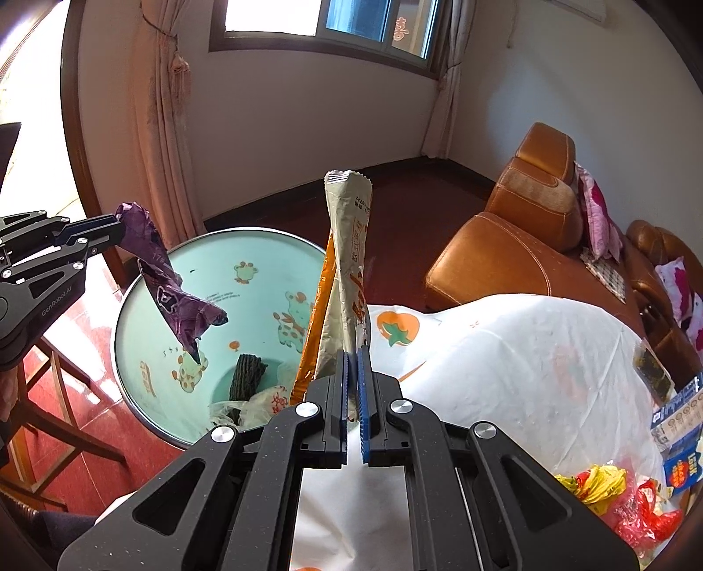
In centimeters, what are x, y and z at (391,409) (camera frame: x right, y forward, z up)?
(1.3, 7.3, -3.5)

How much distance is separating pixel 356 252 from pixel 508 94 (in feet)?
8.508

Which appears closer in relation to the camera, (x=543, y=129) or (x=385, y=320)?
(x=385, y=320)

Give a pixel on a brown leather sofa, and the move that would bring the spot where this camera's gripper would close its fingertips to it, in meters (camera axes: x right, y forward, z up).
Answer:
(505,251), offset (0.492, 0.609, 0.153)

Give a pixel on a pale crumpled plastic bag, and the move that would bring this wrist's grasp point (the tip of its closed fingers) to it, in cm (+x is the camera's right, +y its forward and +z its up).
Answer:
(259,402), offset (-11.2, 17.9, -10.8)

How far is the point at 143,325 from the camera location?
0.202 m

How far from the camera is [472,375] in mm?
171

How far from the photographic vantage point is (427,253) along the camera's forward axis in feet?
4.559

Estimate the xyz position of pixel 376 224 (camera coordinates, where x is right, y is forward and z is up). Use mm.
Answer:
(162, 1509, 364)

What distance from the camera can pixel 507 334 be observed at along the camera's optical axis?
20.3cm

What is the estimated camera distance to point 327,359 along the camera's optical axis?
0.122 metres

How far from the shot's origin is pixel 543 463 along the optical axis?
0.126 metres

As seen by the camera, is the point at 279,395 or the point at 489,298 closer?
the point at 279,395

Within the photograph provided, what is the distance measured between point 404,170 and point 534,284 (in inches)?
68.53

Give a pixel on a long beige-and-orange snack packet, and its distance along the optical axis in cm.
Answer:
[347, 264], 13.3 cm

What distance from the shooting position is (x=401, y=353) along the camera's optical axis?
0.445 meters

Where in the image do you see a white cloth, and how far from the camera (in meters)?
(519, 360), 0.184 meters

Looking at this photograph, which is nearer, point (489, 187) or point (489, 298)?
point (489, 298)

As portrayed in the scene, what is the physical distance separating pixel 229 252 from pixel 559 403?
0.357m

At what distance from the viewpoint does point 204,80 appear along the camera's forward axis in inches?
26.65

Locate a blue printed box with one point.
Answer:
[681,431]

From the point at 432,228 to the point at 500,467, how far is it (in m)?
1.656

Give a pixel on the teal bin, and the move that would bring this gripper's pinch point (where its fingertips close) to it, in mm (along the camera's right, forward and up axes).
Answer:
(246, 281), offset (-123, 182, 44)
